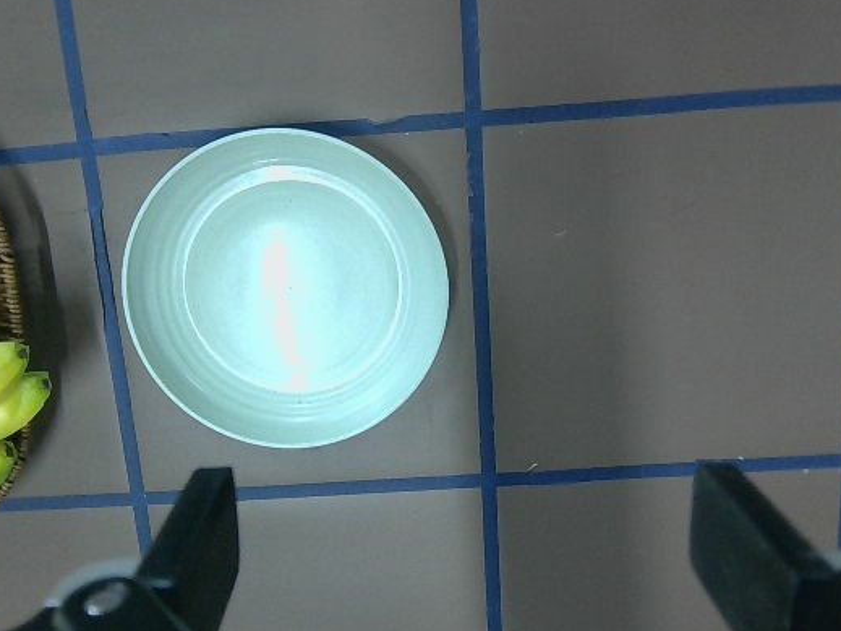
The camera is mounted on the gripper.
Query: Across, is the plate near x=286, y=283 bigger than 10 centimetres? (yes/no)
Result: yes
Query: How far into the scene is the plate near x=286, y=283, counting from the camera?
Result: Around 47.3 centimetres.
